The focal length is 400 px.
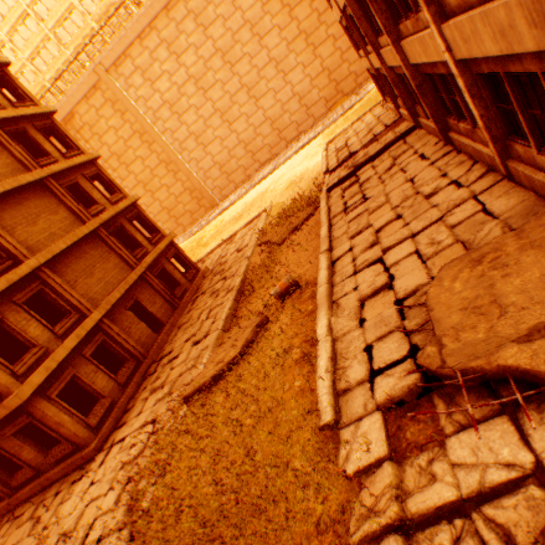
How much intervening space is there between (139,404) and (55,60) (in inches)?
2203

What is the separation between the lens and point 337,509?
4855mm

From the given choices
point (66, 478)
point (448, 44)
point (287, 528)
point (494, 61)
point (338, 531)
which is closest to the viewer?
point (338, 531)

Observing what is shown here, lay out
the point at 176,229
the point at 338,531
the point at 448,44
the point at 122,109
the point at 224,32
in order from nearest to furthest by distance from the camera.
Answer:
the point at 338,531 → the point at 448,44 → the point at 224,32 → the point at 122,109 → the point at 176,229

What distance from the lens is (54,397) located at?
14.8 meters

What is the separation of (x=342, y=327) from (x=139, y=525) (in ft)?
20.5

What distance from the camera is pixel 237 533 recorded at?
635 centimetres

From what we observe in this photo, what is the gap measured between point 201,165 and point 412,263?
1762 inches

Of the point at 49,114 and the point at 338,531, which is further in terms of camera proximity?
the point at 49,114

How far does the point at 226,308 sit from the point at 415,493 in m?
13.4

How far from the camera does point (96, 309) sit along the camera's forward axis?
60.9ft

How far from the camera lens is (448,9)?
7363 mm

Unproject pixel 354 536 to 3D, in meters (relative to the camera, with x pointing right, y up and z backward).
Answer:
(1.04, -3.36, -4.63)

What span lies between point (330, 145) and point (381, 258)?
23.8 meters

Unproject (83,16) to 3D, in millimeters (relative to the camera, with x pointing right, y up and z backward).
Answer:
(-22092, 30187, -54204)

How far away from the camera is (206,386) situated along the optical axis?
1117cm

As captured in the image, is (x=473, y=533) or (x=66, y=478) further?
(x=66, y=478)

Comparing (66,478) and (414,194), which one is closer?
(414,194)

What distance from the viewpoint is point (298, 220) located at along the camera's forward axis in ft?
66.5

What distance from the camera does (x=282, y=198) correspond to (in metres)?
30.7

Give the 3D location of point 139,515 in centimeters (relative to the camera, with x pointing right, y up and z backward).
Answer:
(-303, -565, -901)

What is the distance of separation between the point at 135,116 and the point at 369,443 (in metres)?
50.3

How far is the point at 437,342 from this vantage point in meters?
5.39
